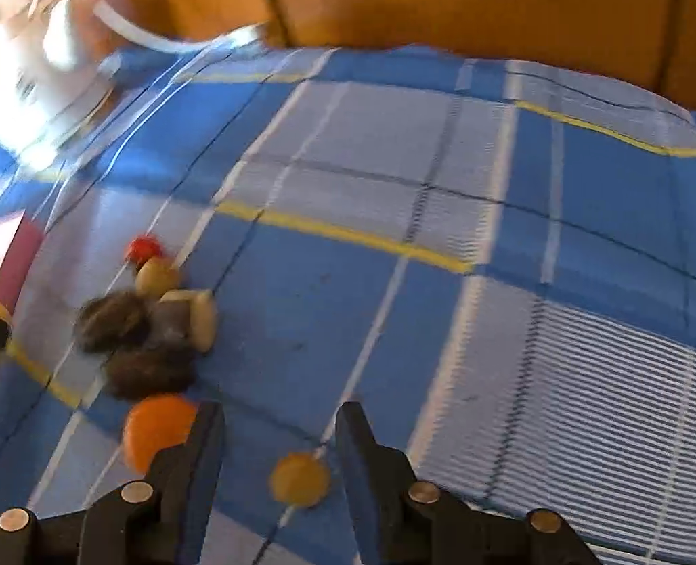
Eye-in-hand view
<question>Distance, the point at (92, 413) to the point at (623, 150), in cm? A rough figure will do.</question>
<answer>38 cm</answer>
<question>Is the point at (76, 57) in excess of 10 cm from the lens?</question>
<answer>Yep</answer>
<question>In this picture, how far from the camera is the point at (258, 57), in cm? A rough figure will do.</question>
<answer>38 cm</answer>
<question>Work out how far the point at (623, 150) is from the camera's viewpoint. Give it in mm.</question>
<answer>240 mm</answer>
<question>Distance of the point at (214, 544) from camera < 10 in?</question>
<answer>Yep</answer>
